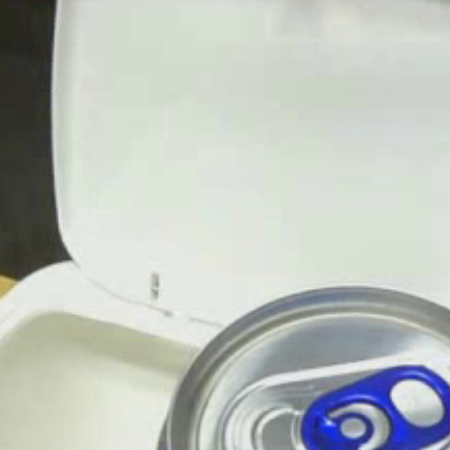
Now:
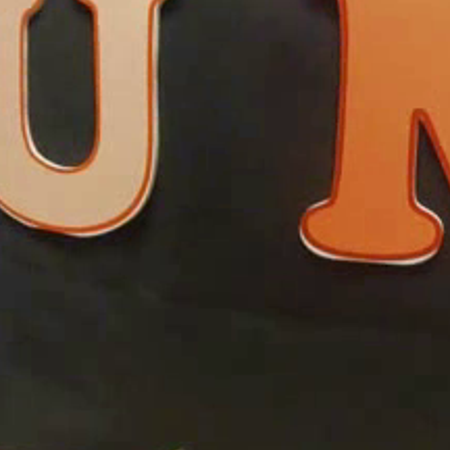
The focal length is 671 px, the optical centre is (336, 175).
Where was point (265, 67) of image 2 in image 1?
out of view
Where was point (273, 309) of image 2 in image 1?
out of view
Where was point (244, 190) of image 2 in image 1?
out of view
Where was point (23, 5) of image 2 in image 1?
out of view
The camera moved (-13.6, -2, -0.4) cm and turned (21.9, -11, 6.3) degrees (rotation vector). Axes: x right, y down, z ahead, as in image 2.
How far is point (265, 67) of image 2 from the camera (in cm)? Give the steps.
Match in image 1: out of view, so can't triangulate
Estimated depth ≈ 51.2 cm
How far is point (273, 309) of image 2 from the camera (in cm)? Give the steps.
Match in image 1: out of view, so can't triangulate
Estimated depth ≈ 53.9 cm
